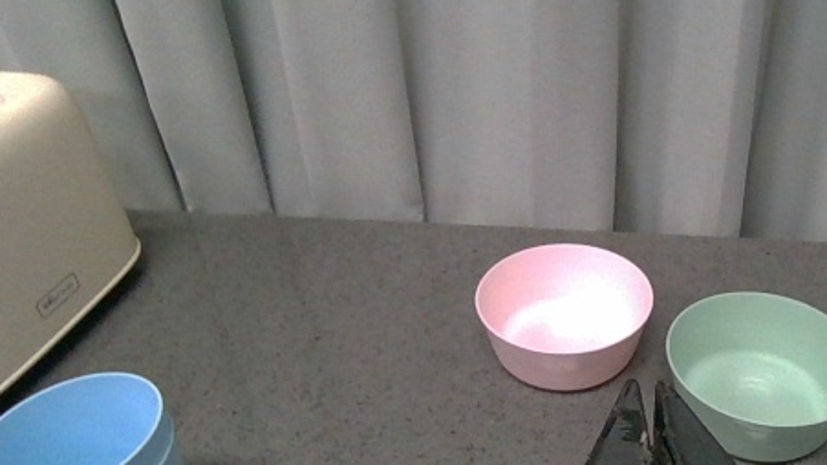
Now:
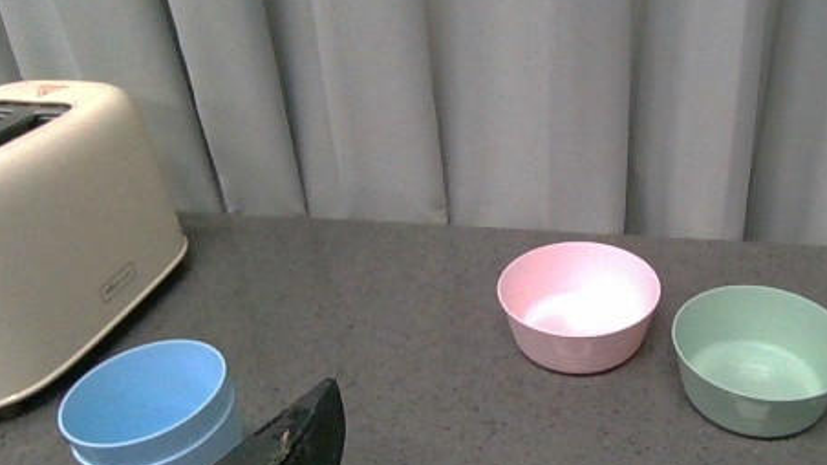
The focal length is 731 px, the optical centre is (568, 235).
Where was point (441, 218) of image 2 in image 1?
[417, 215]
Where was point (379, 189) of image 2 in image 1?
[350, 185]
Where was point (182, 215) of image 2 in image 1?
[135, 214]
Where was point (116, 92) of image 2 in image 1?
[51, 84]
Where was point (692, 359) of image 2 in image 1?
[688, 376]
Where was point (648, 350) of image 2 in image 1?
[640, 363]
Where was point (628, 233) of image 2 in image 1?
[618, 230]
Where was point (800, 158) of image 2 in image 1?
[801, 148]
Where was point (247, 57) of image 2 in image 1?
[200, 44]
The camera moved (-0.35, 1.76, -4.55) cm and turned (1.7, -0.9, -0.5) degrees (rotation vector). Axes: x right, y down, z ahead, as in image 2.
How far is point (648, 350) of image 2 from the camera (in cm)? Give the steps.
In image 1: (640, 363)
Lens distortion: small
With the camera's turn undone = (640, 363) rotated by (-1.7, 0.9, 0.5) degrees = (651, 386)
Parallax in y = 386 - 350 = 36 px
Pixels from centre = 386 - 235 = 151 px
Depth = (focal length * move down - pixels from centre * move ahead) / parallax = (731 * 1.76 - 151 * (-4.55)) / 36 = (1286.56 - (-687.05)) / 36 = 1973.61 / 36 = 54.8 cm
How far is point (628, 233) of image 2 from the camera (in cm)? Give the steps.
In image 1: (618, 230)
Lens distortion: small
With the camera's turn undone = (618, 230) rotated by (-1.7, 0.9, 0.5) degrees = (630, 252)
Parallax in y = 252 - 233 = 19 px
Pixels from centre = 252 - 235 = 17 px
Depth = (focal length * move down - pixels from centre * move ahead) / parallax = (731 * 1.76 - 17 * (-4.55)) / 19 = (1286.56 - (-77.35)) / 19 = 1363.91 / 19 = 71.8 cm
